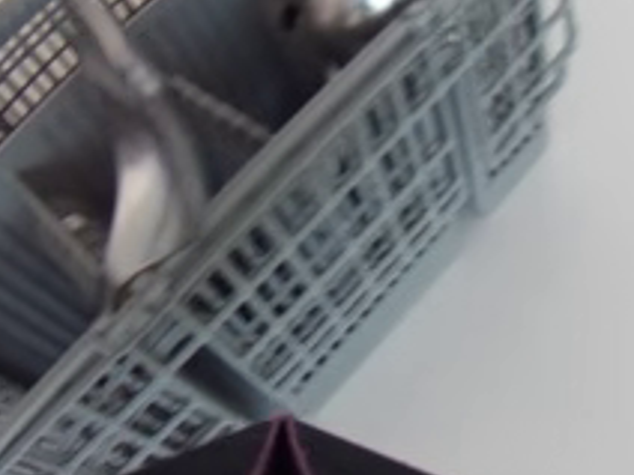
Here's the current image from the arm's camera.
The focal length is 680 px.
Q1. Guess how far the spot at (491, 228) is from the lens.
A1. 25.4 centimeters

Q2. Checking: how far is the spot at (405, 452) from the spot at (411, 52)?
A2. 13.0 centimeters

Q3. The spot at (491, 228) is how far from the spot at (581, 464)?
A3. 9.5 centimeters

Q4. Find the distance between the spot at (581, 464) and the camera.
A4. 20.1 centimeters

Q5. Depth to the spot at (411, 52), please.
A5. 18.2 centimeters

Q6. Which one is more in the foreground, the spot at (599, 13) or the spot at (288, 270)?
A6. the spot at (288, 270)

